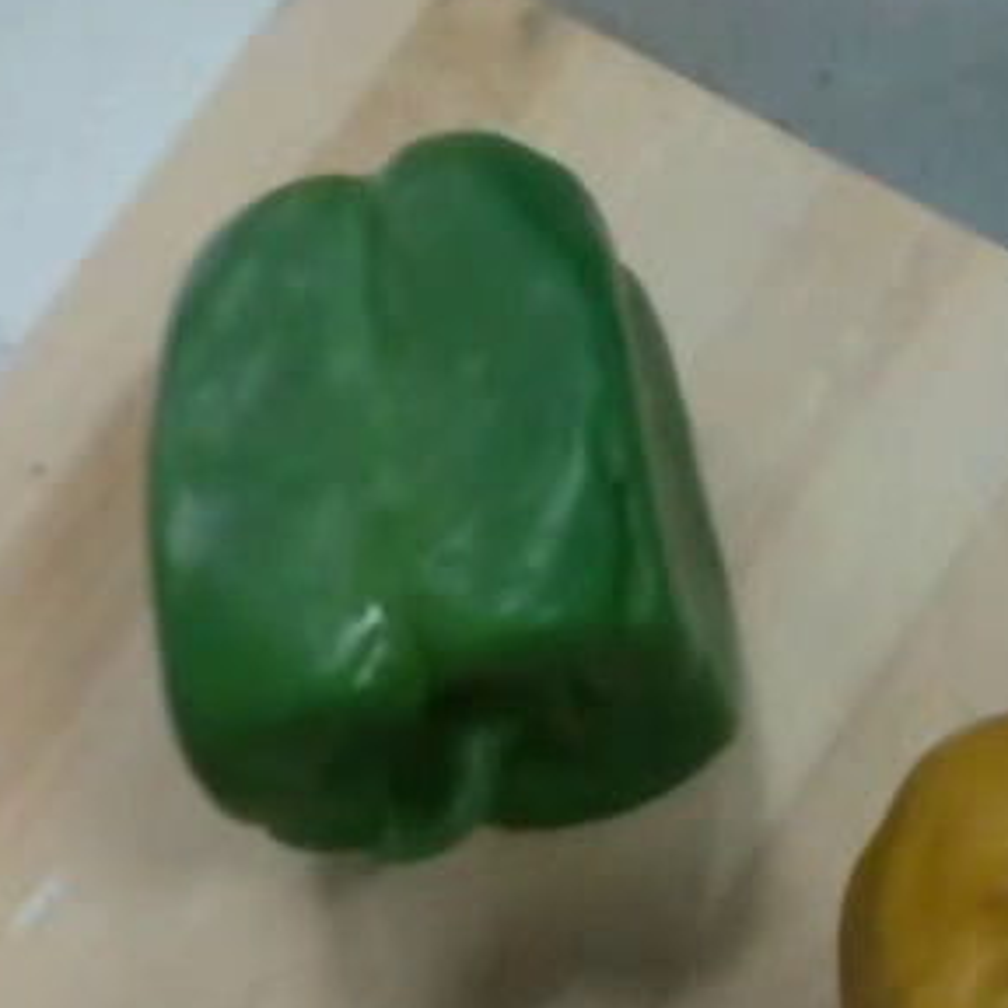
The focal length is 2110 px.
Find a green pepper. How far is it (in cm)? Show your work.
Pixel: (446, 593)
Edges: (336, 175), (490, 822)
Size in the image = √((490 - 336)² + (822 - 175)²) = 665 px
Real size ≈ 8.2 cm
Depth = focal length × real size / size in the image = 2110 × 8.2 / 665 = 26.0 cm
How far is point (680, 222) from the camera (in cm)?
32.8
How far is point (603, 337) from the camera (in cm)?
25.3
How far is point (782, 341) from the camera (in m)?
0.32
